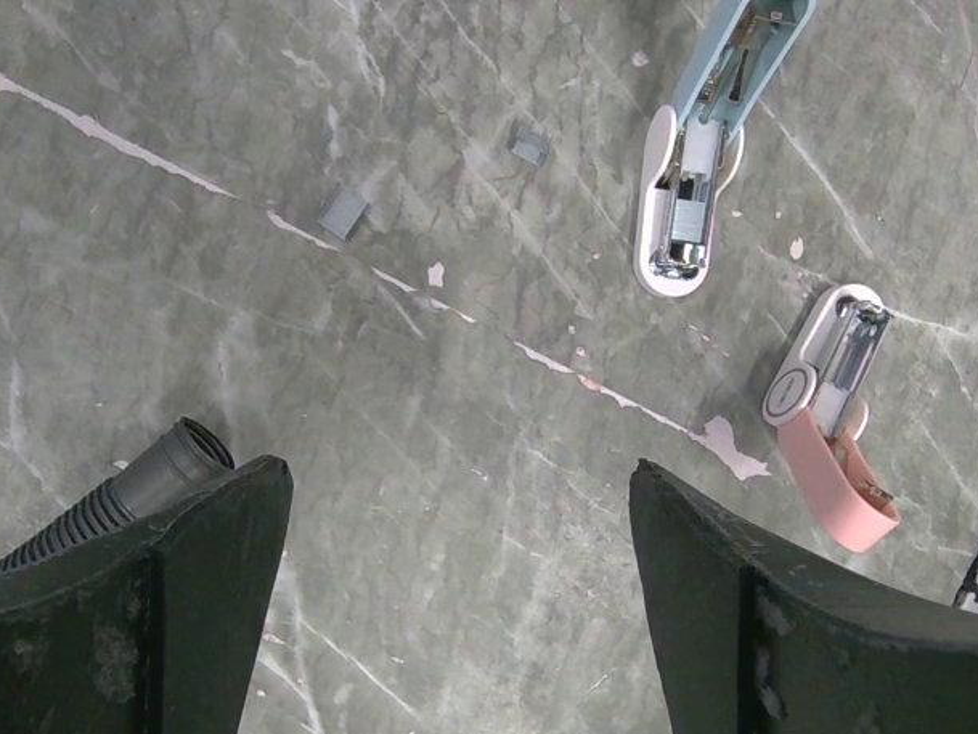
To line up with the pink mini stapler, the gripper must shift right.
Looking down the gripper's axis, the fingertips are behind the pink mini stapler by 0.07m.
